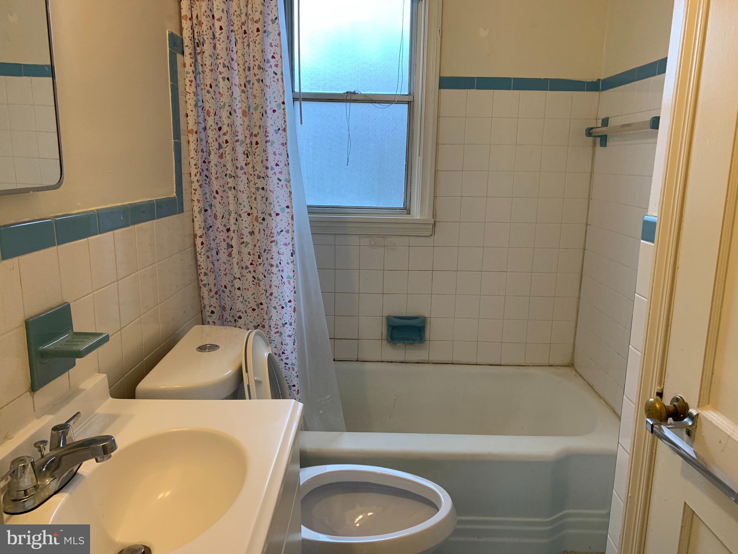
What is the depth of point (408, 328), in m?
2.507
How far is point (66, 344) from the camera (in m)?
0.912
